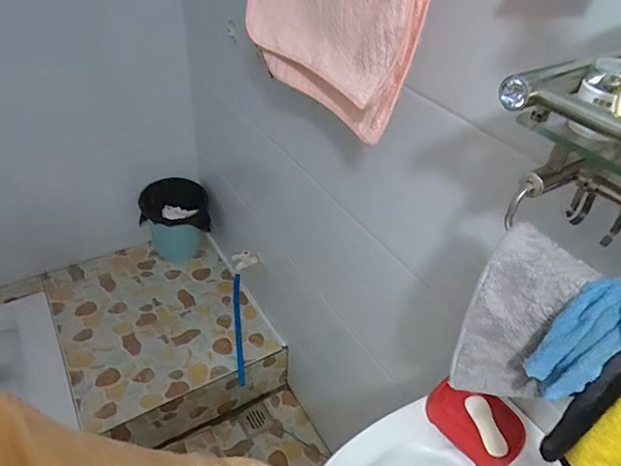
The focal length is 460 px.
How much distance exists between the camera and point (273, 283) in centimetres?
169.3

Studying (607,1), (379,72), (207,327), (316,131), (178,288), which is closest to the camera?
(607,1)

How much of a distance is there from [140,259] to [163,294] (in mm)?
233

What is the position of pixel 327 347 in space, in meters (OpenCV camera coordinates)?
(0.061, 0.422, 1.691)

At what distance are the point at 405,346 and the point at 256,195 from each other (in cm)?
81.9

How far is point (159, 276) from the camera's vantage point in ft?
5.784

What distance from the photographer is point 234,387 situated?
4.925ft

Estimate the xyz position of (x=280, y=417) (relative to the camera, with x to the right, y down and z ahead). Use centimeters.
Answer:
(-10.3, 63.1, 156.4)

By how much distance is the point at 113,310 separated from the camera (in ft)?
5.405

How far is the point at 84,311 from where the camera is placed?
1633 millimetres

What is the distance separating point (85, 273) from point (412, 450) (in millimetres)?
1544

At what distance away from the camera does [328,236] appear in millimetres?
1612

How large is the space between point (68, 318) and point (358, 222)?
106.9 centimetres

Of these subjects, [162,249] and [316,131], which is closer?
[316,131]

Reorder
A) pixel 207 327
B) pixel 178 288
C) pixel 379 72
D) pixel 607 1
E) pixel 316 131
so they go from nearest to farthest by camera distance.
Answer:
pixel 607 1
pixel 379 72
pixel 316 131
pixel 207 327
pixel 178 288

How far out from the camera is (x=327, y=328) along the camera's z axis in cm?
168.8

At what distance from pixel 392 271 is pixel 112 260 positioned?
43.78 inches

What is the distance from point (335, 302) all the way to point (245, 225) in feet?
1.733

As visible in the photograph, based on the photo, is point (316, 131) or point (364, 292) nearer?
point (316, 131)

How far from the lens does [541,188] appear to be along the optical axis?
424 millimetres

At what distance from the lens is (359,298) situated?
164.0 cm

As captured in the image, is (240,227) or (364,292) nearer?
(364,292)

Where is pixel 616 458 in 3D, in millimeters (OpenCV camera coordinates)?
(240, 176, 360)
